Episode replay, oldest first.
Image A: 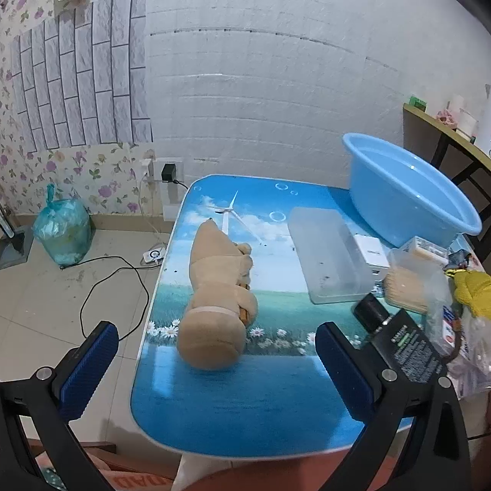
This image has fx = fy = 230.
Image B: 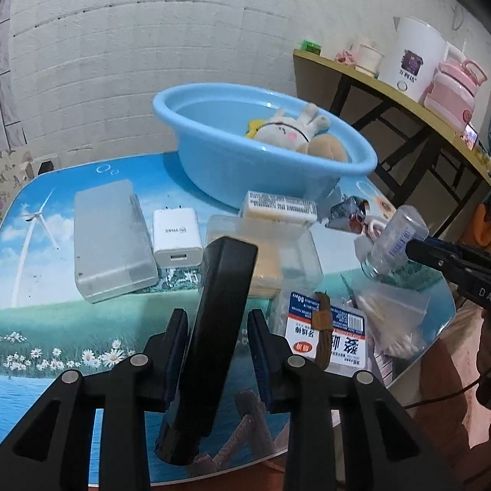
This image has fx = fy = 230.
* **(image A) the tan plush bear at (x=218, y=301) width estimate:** 5 centimetres
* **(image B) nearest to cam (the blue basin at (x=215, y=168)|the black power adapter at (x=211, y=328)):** The black power adapter
